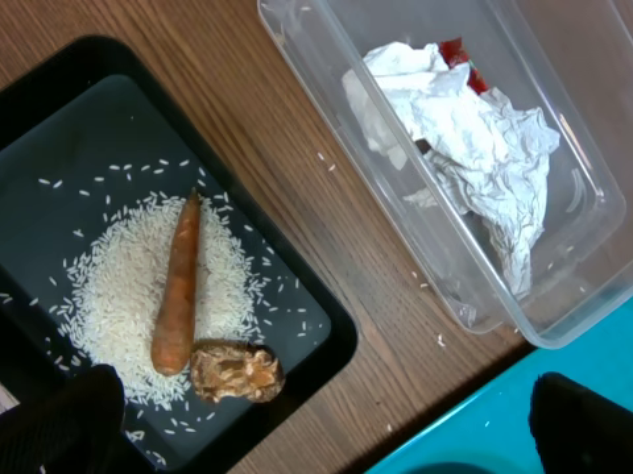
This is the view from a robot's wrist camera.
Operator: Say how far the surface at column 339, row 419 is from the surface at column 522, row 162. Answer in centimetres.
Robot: 24.1
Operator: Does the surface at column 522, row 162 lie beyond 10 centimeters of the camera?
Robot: Yes
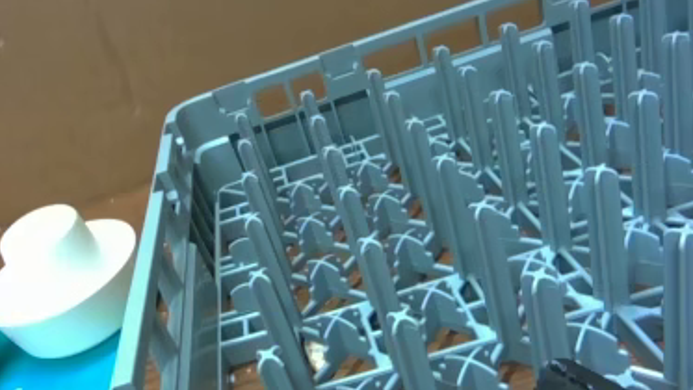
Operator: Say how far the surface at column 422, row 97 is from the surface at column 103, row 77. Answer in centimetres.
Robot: 31.0
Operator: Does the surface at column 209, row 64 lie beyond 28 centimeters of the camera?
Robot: Yes
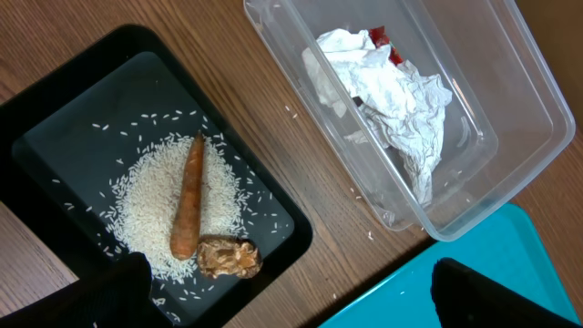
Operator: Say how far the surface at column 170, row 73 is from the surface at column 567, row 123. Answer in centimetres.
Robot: 39.0
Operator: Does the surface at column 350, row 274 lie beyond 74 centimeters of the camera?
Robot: No
